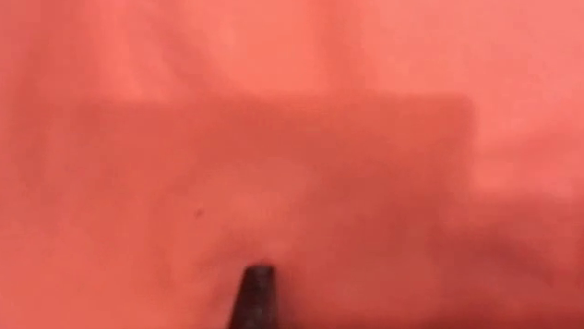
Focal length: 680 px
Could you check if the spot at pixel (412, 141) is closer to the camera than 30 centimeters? yes
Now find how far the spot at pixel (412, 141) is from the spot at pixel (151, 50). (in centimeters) ~6.3 centimeters
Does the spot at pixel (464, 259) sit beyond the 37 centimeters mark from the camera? no
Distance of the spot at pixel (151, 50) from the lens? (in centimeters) ~15.8 centimeters
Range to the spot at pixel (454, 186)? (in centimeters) ~14.9 centimeters
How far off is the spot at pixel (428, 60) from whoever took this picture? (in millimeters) ~147 millimeters
